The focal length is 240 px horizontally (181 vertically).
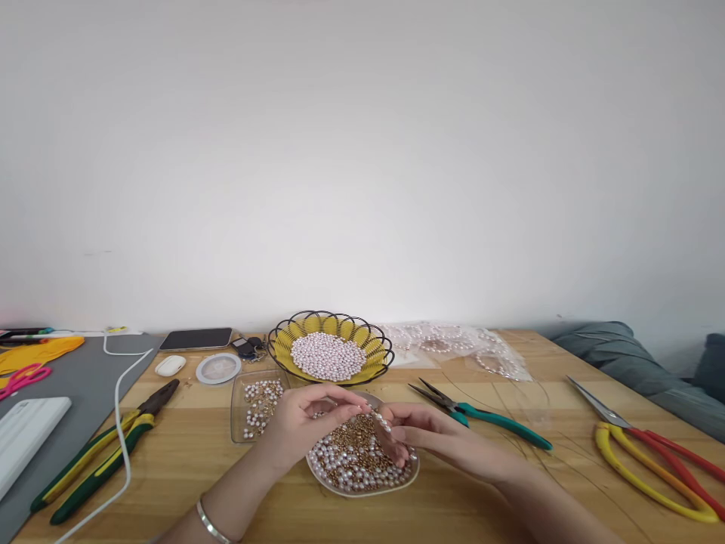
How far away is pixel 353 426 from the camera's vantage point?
0.337 meters

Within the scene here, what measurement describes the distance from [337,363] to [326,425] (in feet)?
0.620

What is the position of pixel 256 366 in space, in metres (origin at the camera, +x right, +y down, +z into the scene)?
(-0.195, 0.238, 0.405)

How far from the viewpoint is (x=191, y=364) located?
0.374 metres

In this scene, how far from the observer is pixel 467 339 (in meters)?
0.555

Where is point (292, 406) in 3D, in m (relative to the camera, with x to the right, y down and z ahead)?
(-0.073, 0.191, 0.240)

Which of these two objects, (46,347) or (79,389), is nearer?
(79,389)

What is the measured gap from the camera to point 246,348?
1.411 ft

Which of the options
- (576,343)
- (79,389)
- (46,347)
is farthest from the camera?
(576,343)

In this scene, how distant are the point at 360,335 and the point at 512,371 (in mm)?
257

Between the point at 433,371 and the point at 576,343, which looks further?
the point at 576,343

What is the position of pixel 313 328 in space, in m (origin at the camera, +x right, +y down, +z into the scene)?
(-0.104, 0.163, 0.504)

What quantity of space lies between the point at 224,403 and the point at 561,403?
0.509 meters

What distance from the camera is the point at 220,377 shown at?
14.26 inches

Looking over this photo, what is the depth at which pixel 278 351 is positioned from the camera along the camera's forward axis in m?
0.397

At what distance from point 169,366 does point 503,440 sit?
0.515 metres

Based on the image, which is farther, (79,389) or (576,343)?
(576,343)

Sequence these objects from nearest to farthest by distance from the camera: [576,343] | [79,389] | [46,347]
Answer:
[79,389] < [46,347] < [576,343]

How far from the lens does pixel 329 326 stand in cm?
51.5

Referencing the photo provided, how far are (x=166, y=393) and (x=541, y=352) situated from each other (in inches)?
27.42

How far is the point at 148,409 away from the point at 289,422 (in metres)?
0.250

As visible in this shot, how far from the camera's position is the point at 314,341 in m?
0.476

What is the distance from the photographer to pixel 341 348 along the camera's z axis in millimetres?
469
